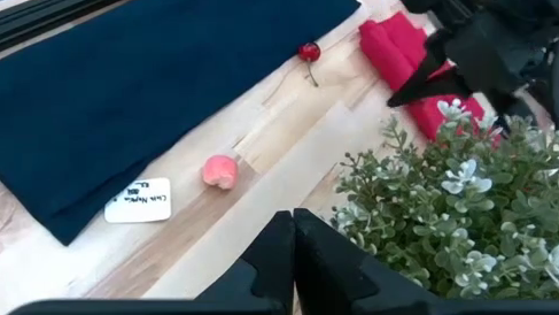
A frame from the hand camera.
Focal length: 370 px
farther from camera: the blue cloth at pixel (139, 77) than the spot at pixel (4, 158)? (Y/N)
Y

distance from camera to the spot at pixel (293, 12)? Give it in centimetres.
45.8 cm from the camera.

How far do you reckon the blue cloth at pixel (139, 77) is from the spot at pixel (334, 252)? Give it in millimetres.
The distance is about 304 mm.

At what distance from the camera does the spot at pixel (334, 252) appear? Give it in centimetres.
Estimated at 7.7 cm.

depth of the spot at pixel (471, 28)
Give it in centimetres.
I'd say 32.7 cm.

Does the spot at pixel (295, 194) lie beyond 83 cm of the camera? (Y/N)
N

